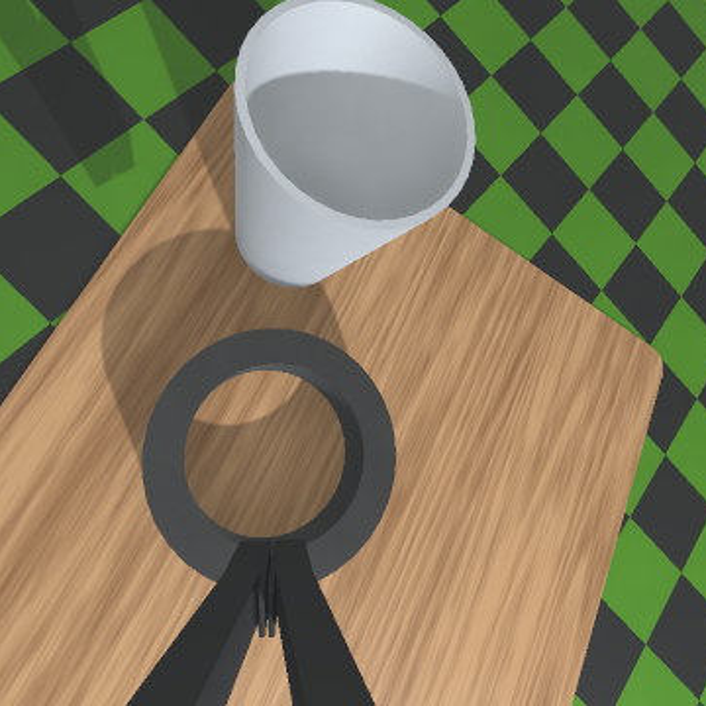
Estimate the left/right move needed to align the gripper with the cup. Right: 2.6 cm
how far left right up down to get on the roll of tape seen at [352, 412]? Right: 3.1 cm and up: 3.1 cm
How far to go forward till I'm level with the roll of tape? Approx. 6.8 cm
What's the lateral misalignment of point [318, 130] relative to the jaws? Right: 1.6 cm
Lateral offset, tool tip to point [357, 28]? Right: 2.8 cm
